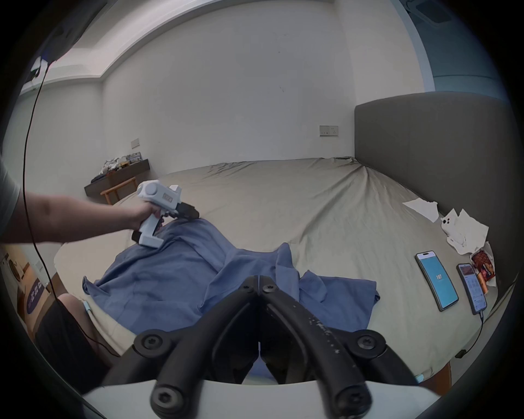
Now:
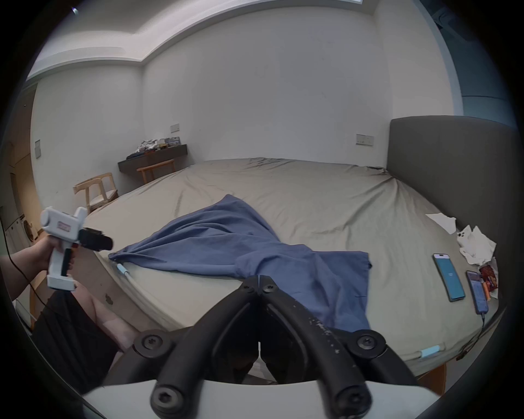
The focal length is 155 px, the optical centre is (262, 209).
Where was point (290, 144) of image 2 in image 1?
[250, 145]
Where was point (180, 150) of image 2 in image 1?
[142, 166]
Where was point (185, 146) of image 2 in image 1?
[146, 161]
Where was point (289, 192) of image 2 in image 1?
[244, 200]
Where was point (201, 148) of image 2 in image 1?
[162, 161]
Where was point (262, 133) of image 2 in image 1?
[221, 137]
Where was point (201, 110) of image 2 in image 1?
[158, 122]
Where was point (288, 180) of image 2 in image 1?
[245, 186]
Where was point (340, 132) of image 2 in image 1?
[302, 126]
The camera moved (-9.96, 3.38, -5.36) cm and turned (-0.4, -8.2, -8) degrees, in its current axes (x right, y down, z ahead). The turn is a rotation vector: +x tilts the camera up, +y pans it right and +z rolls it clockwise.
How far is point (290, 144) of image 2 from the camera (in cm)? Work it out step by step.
Match in image 1: (250, 145)
Lens distortion: small
Corrected for the turn = (250, 145) rotated by (0.4, 8.2, 8) degrees = (281, 144)
Parallax in x = 281 − 290 = -9 px, too small to triangulate
Estimated depth ≈ 138.9 cm
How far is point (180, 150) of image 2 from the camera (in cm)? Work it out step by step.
Match in image 1: (142, 166)
Lens distortion: too large to triangulate
Estimated depth ≈ 165.9 cm
